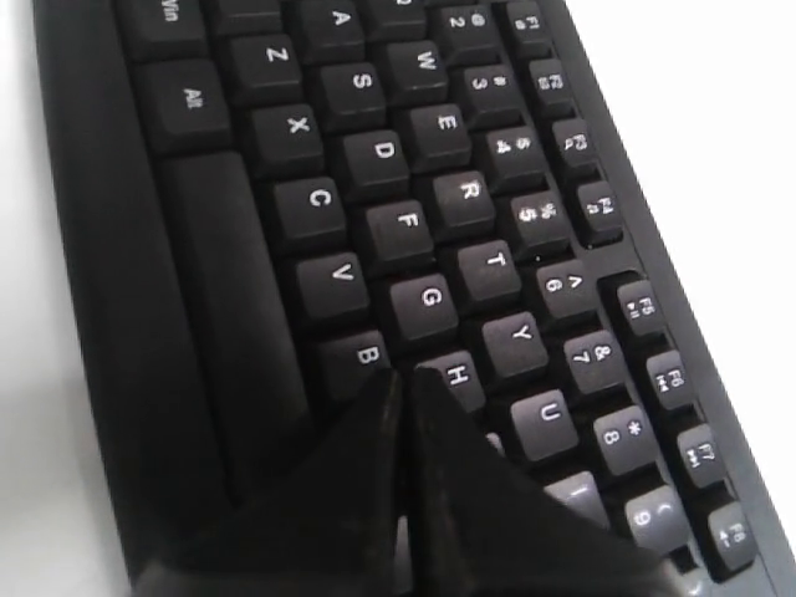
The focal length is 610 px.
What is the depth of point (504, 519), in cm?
6.5
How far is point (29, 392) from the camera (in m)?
0.127
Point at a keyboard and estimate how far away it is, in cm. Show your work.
Pixel: (319, 193)
Edges: (74, 298), (684, 298)
Span in the image = 684 - 74 = 610 px
True span ≈ 15.0 cm
Depth = focal length · true span / span in the image = 610 · 15.0 / 610 = 15.0 cm
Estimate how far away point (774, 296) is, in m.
0.210
